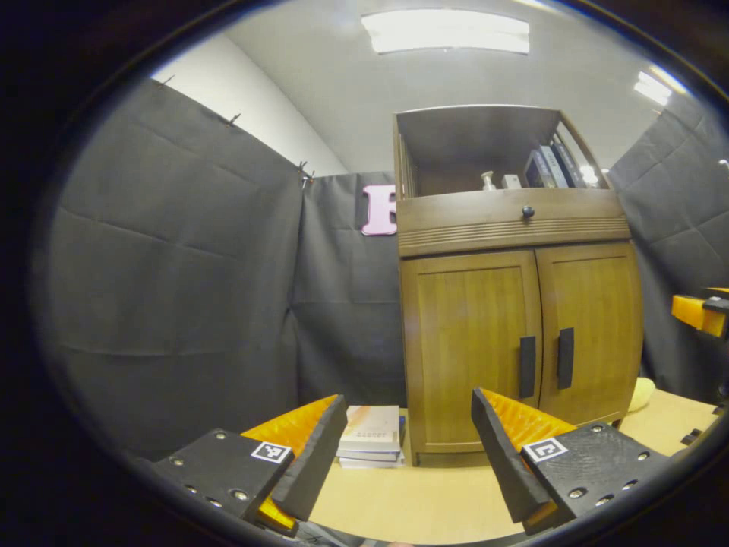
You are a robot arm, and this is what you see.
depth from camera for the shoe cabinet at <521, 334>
Approx. 39.1 centimeters
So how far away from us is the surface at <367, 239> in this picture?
Approx. 125.1 centimeters
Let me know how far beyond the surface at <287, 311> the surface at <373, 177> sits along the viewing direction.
Approx. 18.1 centimeters
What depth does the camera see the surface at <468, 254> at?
Approx. 46.9 centimeters
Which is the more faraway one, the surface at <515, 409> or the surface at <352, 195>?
The surface at <352, 195>
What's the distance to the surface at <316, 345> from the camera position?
Approx. 117.7 centimeters
